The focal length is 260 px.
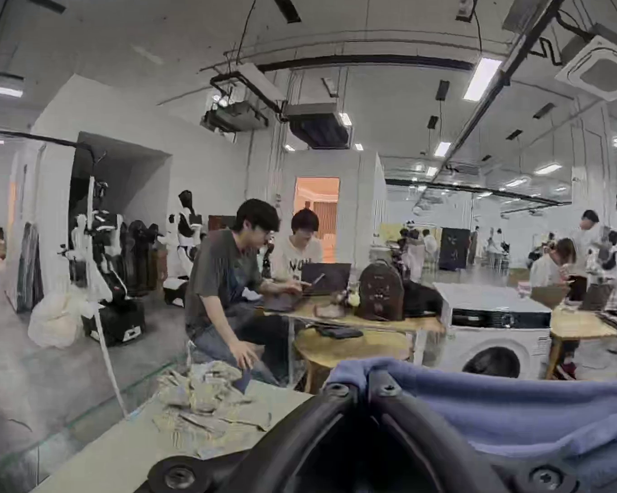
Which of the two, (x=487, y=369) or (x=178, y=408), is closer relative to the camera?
(x=178, y=408)

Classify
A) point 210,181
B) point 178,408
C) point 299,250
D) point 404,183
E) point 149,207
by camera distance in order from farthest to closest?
point 404,183, point 210,181, point 149,207, point 299,250, point 178,408

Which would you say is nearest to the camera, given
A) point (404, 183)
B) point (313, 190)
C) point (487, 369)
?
point (487, 369)

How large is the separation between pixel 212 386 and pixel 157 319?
2.739 meters

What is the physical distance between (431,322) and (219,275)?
3.652ft

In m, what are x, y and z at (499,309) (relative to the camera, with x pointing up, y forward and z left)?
(-0.297, 0.955, -0.885)

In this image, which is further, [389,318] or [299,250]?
[299,250]

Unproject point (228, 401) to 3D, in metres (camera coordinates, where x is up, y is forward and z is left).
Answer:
(-0.458, 0.675, 0.262)

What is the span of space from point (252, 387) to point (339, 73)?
697.0cm

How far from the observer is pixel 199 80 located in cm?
513.2

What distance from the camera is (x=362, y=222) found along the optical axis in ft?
19.655

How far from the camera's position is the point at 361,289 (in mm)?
1204

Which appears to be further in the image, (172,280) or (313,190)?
(313,190)

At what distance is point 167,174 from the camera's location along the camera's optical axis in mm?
4213

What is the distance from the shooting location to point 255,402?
0.697m

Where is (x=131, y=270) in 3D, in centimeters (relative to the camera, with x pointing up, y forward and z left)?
(-36.6, 386.1, 310.0)

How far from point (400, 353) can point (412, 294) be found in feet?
1.417

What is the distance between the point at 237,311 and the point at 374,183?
529.7 cm

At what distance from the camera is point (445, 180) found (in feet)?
24.357

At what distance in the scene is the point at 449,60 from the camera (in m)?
2.636

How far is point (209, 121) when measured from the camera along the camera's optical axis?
16.735 ft

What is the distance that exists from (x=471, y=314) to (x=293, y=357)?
1.129 meters

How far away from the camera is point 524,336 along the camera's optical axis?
889 mm
